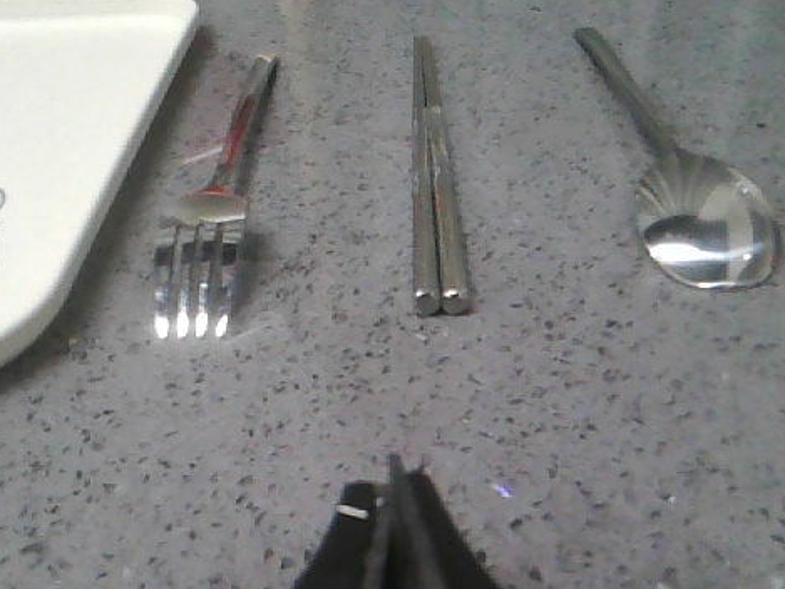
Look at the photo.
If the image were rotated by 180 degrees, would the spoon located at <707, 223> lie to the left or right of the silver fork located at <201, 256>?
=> left
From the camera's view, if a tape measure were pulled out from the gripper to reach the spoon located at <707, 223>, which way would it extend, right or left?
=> right
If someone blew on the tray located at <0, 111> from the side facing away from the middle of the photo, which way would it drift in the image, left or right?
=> right
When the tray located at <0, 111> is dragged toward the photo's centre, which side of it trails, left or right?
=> left
